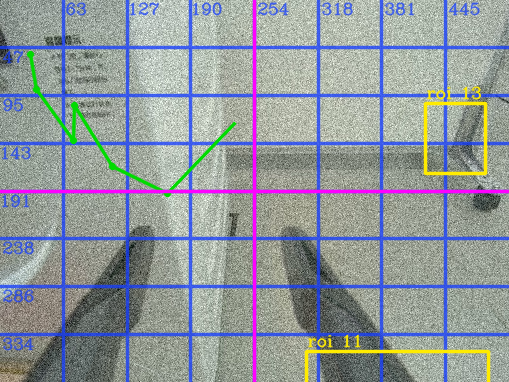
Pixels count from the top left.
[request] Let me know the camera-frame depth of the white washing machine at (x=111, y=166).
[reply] Around 7.8 inches.
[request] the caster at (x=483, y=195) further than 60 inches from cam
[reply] No.
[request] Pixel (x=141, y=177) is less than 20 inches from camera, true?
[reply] Yes.
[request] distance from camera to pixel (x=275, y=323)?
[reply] Around 21.2 inches.
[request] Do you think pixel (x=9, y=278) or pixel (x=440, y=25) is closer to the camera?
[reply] Pixel (x=9, y=278).
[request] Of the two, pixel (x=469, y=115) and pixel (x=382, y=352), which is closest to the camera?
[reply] Pixel (x=382, y=352).
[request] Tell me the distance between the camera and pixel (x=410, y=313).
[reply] Around 22.3 inches.
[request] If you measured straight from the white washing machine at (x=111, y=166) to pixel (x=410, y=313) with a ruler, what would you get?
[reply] Around 21.8 inches.
